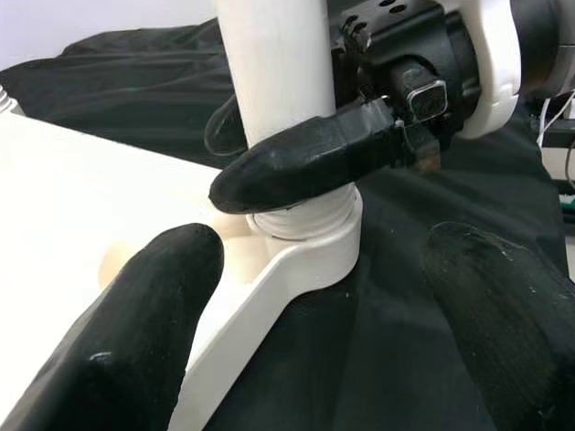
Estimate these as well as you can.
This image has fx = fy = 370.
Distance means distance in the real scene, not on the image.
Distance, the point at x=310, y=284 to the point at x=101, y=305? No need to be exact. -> 5in
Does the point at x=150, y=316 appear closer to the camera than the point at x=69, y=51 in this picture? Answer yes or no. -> Yes
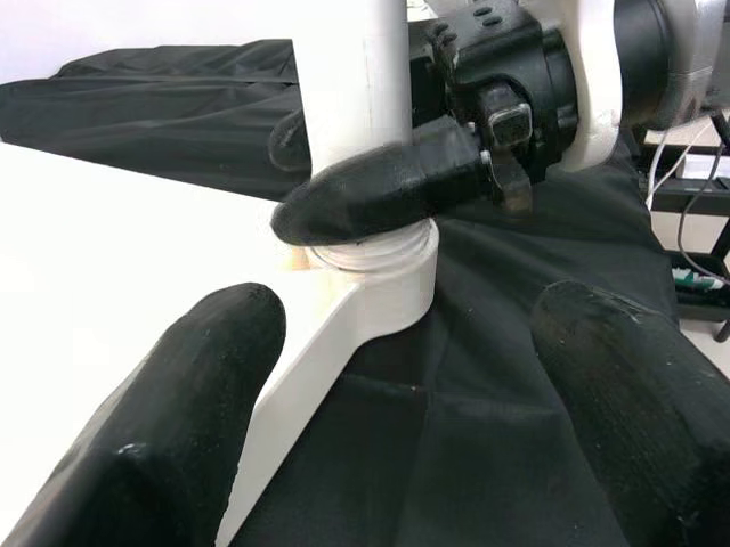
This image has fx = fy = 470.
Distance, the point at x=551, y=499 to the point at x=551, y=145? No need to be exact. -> 4in
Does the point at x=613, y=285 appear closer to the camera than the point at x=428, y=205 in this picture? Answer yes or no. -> No
